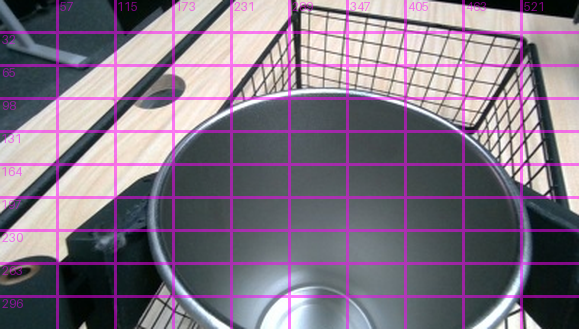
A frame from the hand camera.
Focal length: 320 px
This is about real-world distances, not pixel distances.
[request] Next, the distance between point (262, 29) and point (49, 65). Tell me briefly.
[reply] My estimate is 66 in.
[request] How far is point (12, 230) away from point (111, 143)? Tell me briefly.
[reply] The distance is about 3 in.
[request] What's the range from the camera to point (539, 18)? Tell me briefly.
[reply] About 13 in from the camera.
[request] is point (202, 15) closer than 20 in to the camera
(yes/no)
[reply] yes
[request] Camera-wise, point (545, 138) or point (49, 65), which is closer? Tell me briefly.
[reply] Point (545, 138) is closer to the camera.
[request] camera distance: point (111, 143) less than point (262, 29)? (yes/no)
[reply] yes
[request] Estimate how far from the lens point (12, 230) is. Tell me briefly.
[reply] Roughly 8 in from the viewpoint.
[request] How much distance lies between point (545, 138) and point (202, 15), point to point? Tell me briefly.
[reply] The distance is about 15 in.
